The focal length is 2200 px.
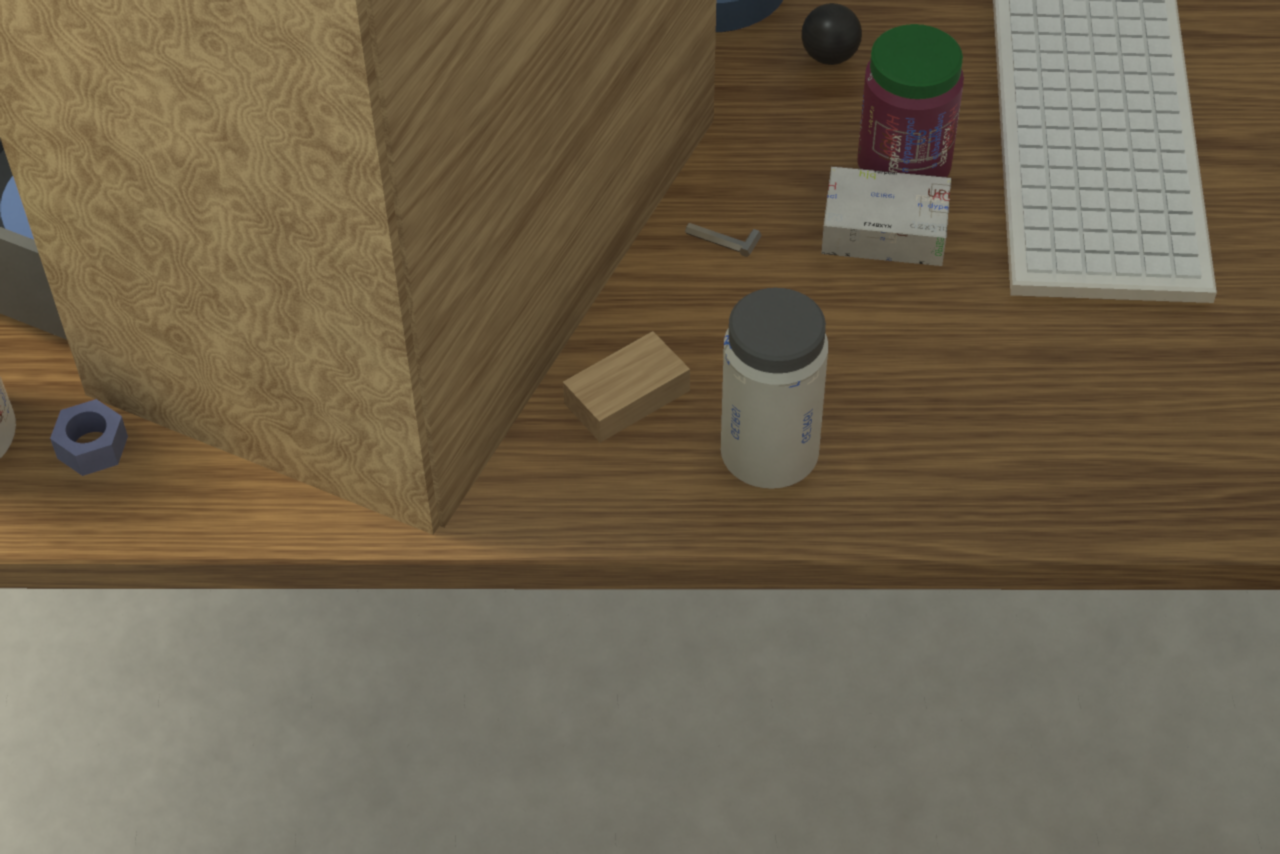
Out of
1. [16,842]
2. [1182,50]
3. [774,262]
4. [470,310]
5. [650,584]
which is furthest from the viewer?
[16,842]

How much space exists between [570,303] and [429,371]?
196 mm

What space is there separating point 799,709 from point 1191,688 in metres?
0.419

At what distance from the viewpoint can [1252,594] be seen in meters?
2.413

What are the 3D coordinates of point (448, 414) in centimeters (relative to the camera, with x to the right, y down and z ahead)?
(-10.9, -0.7, 125.5)

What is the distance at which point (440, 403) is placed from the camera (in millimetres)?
1238

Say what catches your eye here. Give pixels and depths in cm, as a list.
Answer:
- block (626, 386): 135.2 cm
- ball (831, 34): 152.8 cm

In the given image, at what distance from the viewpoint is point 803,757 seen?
2.293 meters

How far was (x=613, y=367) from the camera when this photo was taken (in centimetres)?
136.1

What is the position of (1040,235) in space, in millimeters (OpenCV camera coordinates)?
(261, -125, 1433)

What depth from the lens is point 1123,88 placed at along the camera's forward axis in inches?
59.92

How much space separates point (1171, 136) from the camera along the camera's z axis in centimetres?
148.8

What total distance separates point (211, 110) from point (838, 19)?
571mm

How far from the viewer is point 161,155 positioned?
3.759 feet

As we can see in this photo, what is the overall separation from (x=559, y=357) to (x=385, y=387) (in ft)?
0.668

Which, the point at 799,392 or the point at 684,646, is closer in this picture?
the point at 799,392

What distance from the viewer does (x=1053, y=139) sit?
58.56 inches

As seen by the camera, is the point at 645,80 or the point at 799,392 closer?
the point at 799,392
